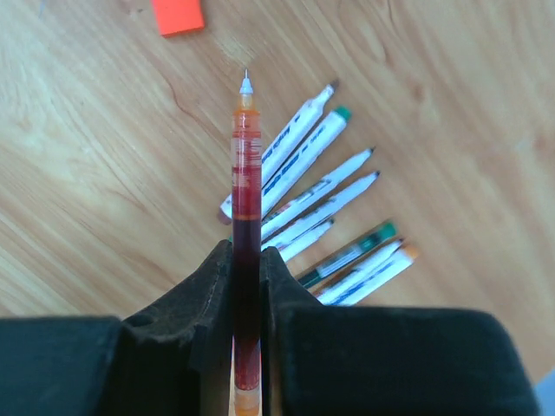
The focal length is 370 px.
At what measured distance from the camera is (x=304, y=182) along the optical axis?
0.794 feet

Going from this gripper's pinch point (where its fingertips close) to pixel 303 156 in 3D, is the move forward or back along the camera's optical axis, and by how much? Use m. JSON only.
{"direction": "forward", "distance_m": 0.080}

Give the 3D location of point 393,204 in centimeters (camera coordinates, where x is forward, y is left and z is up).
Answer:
(25.6, -7.9, 0.3)

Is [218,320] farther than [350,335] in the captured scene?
Yes

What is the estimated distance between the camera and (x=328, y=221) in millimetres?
248

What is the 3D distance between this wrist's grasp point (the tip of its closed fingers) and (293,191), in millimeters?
100

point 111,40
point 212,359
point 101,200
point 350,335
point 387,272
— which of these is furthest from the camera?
point 387,272

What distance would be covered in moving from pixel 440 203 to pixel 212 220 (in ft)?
0.512

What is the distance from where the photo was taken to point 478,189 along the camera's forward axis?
10.33 inches

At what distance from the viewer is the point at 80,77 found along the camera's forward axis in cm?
20.8

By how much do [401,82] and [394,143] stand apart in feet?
0.124

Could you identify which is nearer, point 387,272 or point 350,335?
point 350,335

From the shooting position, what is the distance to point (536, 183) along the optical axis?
267 millimetres

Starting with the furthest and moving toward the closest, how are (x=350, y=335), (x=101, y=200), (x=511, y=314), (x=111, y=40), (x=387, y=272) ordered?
(x=511, y=314) > (x=387, y=272) > (x=101, y=200) > (x=111, y=40) > (x=350, y=335)

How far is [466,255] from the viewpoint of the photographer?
0.905 feet

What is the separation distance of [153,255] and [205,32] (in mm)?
142

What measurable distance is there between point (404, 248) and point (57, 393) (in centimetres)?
25.8

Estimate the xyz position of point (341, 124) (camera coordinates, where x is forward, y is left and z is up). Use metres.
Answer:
(0.227, -0.038, 0.051)

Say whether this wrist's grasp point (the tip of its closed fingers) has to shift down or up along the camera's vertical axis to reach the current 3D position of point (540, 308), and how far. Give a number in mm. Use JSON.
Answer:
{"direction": "down", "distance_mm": 62}

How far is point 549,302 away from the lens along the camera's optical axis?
0.976 feet

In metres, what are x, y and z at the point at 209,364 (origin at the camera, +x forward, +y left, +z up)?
(0.075, 0.014, -0.032)

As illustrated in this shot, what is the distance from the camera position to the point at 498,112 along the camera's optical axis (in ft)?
0.818

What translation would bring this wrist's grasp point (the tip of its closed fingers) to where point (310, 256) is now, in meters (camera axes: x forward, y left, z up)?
(0.109, -0.034, -0.016)

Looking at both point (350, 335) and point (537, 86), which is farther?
point (537, 86)

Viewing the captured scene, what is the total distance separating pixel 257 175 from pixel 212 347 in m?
0.059

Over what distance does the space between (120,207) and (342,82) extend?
15.9 cm

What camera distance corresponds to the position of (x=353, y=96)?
9.18 inches
